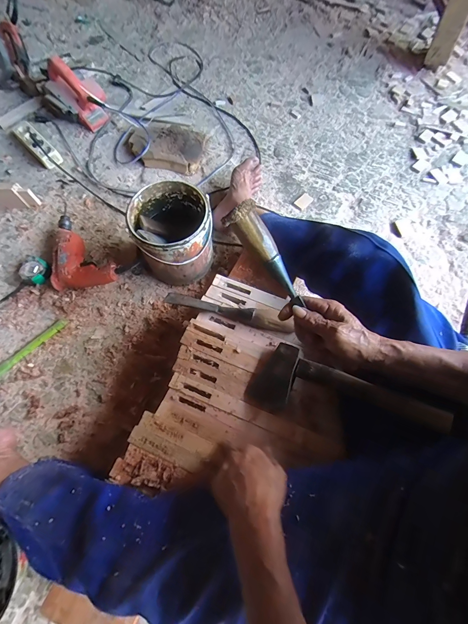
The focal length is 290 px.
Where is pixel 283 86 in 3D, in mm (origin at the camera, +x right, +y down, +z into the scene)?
(185, -840, 1076)

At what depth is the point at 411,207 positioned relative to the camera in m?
0.880

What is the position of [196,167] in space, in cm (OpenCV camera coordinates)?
(-11.9, -45.6, 91.7)

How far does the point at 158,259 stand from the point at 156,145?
1.619 feet

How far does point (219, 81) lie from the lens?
3.549 ft

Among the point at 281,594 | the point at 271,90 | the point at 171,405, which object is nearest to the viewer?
the point at 281,594

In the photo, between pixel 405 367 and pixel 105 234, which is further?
pixel 105 234

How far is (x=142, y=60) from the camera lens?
1115 millimetres

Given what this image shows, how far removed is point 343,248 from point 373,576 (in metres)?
0.475

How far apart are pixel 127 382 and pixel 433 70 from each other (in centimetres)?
157.2

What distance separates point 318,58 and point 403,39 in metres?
0.374

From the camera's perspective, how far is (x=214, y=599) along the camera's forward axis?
1.173 ft

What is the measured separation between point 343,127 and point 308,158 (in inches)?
8.23

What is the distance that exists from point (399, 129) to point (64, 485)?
137.9 centimetres

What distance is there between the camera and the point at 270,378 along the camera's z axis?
1.702ft

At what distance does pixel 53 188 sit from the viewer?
2.887 ft

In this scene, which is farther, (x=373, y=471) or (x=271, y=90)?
(x=271, y=90)

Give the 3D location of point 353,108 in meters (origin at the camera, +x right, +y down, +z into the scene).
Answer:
(0.428, -0.729, 1.035)

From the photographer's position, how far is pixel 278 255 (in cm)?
39.1

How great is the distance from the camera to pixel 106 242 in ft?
2.658

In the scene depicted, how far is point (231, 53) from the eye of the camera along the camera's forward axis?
1.146m

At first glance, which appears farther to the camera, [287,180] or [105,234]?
[287,180]

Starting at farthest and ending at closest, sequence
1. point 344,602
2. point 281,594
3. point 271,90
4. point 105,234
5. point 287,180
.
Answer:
1. point 271,90
2. point 287,180
3. point 105,234
4. point 344,602
5. point 281,594
